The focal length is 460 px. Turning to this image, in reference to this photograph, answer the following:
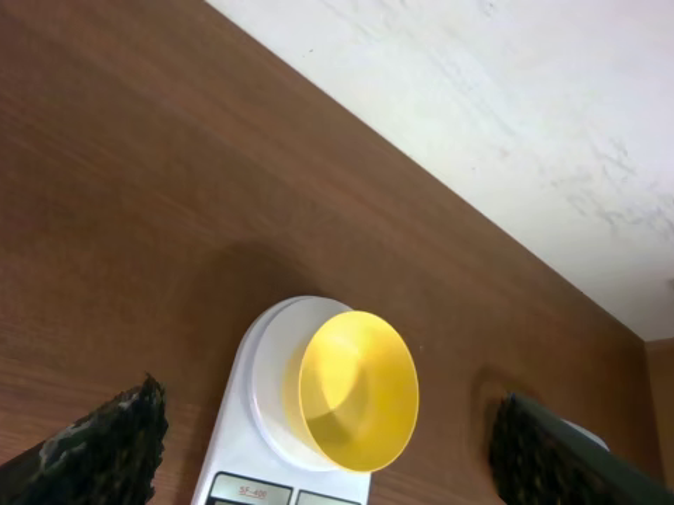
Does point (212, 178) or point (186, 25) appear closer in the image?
point (212, 178)

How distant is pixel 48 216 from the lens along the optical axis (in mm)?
325

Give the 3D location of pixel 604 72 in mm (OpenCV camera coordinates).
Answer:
(271, -183, 458)

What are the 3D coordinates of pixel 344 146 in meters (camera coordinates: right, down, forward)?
(0.009, -0.126, 0.544)

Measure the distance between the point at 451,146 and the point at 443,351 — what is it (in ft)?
0.850

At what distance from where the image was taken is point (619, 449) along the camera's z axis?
751mm

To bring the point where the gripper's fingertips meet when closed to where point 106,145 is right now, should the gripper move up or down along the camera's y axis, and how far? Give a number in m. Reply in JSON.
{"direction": "up", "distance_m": 0.121}

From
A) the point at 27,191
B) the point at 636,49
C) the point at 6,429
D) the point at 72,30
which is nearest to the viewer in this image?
the point at 6,429

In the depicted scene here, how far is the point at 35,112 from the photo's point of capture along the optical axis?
1.117ft

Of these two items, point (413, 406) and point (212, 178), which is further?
point (212, 178)

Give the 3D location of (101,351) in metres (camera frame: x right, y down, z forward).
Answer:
(-0.167, 0.070, 0.321)

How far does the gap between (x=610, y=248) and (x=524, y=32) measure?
1.360 feet

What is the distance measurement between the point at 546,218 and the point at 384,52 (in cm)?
35.7

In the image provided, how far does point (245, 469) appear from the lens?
0.336 m

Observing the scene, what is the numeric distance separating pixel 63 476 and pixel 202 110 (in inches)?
16.37

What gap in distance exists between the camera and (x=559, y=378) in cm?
69.3

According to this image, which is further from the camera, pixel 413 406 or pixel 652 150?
pixel 652 150

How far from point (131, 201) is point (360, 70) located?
293mm

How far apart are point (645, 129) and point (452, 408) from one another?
38.3 centimetres

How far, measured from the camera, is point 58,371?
302 mm

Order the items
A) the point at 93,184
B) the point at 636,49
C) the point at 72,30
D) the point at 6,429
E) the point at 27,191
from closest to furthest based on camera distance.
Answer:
the point at 6,429 → the point at 27,191 → the point at 93,184 → the point at 72,30 → the point at 636,49

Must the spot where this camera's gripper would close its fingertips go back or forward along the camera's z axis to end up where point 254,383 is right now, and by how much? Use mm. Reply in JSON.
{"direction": "forward", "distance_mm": 253}

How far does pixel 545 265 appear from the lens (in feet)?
2.526

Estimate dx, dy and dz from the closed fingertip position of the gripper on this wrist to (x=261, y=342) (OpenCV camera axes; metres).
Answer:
(-0.058, 0.038, 0.267)

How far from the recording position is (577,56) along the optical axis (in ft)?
1.474

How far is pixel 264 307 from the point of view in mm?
413

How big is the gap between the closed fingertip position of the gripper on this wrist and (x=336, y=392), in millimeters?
301
